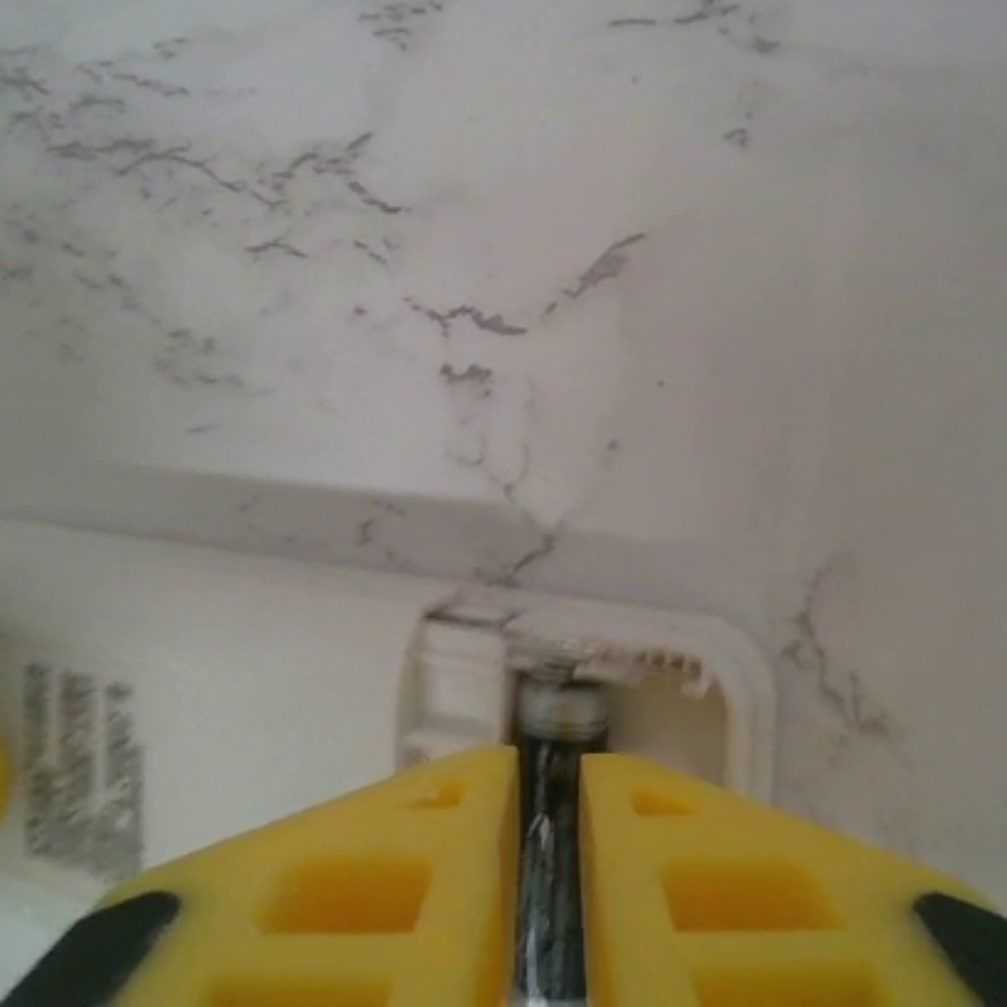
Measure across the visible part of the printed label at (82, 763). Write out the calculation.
True size ≈ 2.5 cm
Edge pixels: (82, 673), (82, 870)
Apparent size = 870 - 673 = 197 px
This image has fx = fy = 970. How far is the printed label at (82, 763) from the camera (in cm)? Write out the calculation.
Depth = focal length × true size / apparent size = 970 × 2.5 / 197 = 12.3 cm
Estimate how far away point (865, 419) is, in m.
0.099
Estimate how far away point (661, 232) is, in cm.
10.8
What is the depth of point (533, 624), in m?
0.107
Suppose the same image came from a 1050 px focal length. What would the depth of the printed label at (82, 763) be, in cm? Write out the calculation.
Depth = focal length × true size / apparent size = 1050 × 2.5 / 197 = 13.3 cm
